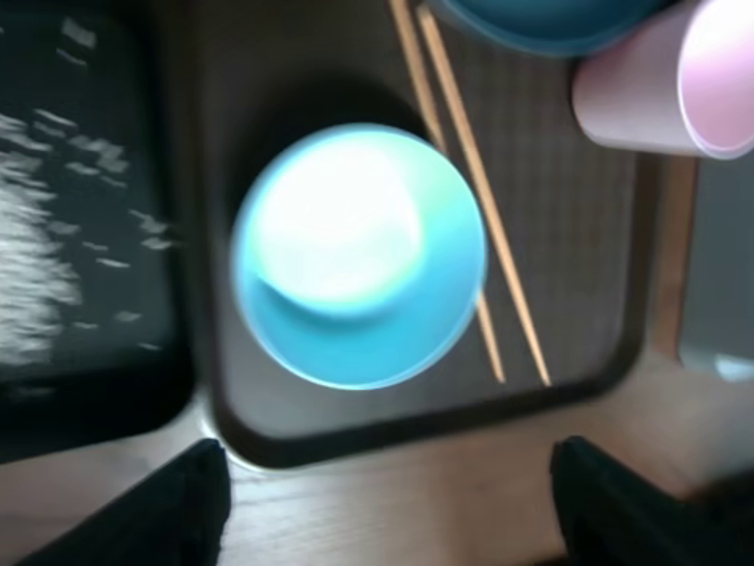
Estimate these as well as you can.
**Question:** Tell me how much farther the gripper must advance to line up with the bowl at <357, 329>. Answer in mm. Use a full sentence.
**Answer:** The forward offset of the bowl at <357, 329> from the gripper's fingertips along the gripper's axis is 170 millimetres.

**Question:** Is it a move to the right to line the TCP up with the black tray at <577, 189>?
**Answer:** yep

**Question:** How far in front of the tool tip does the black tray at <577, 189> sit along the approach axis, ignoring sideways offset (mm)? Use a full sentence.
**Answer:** The forward offset of the black tray at <577, 189> from the gripper's fingertips along the gripper's axis is 252 millimetres.

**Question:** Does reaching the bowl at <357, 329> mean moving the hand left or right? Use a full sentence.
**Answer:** The lateral correction needed for the bowl at <357, 329> is to the left.

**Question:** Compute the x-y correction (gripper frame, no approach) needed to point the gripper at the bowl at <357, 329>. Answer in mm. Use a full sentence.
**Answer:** To center the bowl at <357, 329> on the tool axis, the gripper moves 16 millimetres left and 74 millimetres down.

